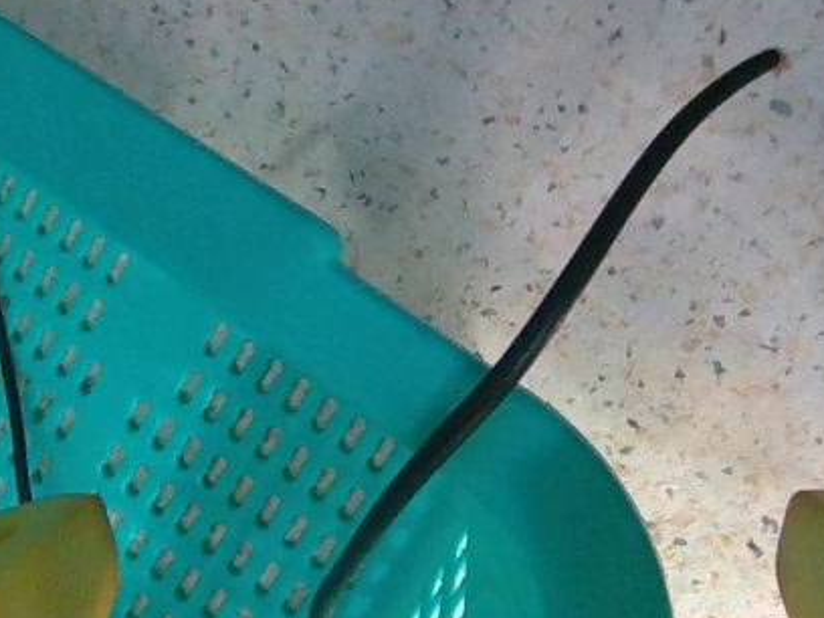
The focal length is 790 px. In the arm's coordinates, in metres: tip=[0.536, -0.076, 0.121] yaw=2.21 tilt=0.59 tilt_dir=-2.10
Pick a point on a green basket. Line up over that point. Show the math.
Green basket: pixel (219, 243)
Going straight down, the gripper lands at: (550, 415)
Gap right in the image ~ -0.028 m
Gap up in the image ~ 0.036 m
Image right, in the arm's axes = (cos(yaw), sin(yaw)) = (cos(2.21), sin(2.21)) = (-0.597, 0.803)
Image up, in the arm's axes = (-sin(yaw), cos(yaw)) = (-0.803, -0.597)
Move = gap right * image right + gap up * image up = -0.028 * (-0.597, 0.803) + 0.036 * (-0.803, -0.597) = (-0.012, -0.044) m
Goal = tip + move = (0.536, -0.076) + (-0.012, -0.044) = (0.524, -0.120) m
Length of the move = sqrt((-0.012)**2 + (-0.044)**2) = 0.046 m
Lined up to begin with (within 0.02 m)? 0.046 >= 0.02, so no
